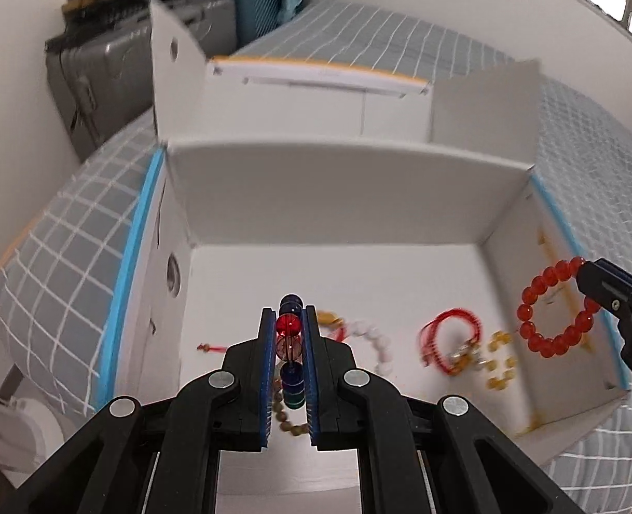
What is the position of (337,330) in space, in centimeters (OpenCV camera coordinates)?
(1.7, 5.9, 25.4)

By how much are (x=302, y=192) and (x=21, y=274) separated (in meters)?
0.333

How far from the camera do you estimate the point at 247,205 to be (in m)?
0.259

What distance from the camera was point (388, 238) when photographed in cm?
31.8

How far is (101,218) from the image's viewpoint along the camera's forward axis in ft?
0.936

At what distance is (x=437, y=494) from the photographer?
5.5 centimetres

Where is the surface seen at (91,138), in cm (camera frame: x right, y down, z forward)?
(-49.3, -26.1, 54.1)

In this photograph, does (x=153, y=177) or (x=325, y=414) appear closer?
(x=325, y=414)

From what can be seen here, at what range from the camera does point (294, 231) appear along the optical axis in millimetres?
293

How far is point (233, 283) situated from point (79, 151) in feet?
2.204

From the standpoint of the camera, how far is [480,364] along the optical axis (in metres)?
0.261

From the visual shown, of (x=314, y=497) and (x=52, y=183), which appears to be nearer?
(x=314, y=497)

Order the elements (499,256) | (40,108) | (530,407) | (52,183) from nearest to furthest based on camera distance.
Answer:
(530,407) < (499,256) < (40,108) < (52,183)

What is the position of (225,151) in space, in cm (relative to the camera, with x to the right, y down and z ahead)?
(-6.3, -7.5, 21.0)

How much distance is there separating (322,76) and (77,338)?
0.438 meters

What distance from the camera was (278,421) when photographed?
216 mm

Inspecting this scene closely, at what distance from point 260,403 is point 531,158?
323mm

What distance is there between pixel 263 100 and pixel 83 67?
373 mm

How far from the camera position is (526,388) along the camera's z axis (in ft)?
0.816

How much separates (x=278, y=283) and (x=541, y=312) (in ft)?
0.839

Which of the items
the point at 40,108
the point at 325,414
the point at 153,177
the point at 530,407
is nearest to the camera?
the point at 325,414

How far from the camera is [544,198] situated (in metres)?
0.241

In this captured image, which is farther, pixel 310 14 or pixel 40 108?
pixel 310 14
